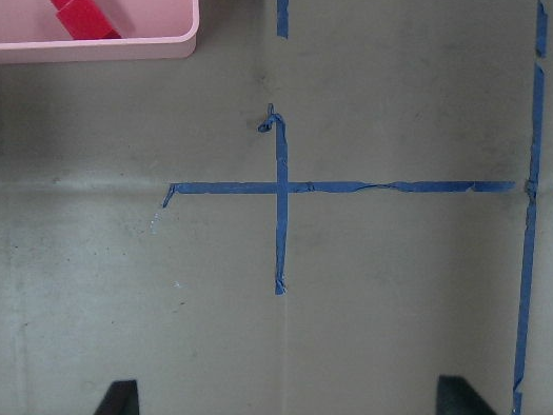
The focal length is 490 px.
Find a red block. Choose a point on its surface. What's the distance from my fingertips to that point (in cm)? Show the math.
Where the fingertips would meet: pixel (284, 389), depth ~ 16.0 cm
Red block: pixel (79, 13), depth ~ 39.8 cm
Ahead = object depth - fingertip depth = 39.8 - 16.0 = 23.8 cm
Right of the fingertips ~ -14.9 cm
Down from the fingertips ~ -22.0 cm
Distance = sqrt(ahead**2 + right**2 + down**2) = sqrt(23.8**2 + (-14.9)**2 + (-22.0)**2) = 35.7 cm
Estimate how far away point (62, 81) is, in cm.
43.7
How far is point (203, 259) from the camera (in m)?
0.461
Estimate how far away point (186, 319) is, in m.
0.467
